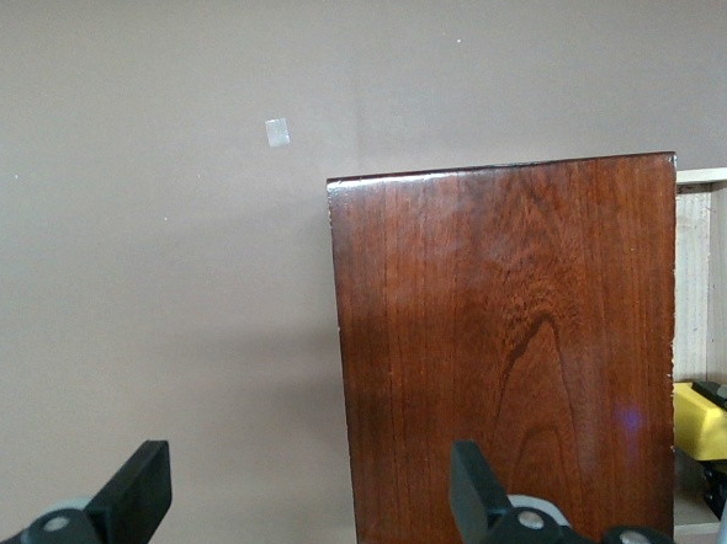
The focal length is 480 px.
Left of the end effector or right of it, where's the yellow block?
right

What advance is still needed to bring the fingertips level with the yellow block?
approx. 23.2 cm

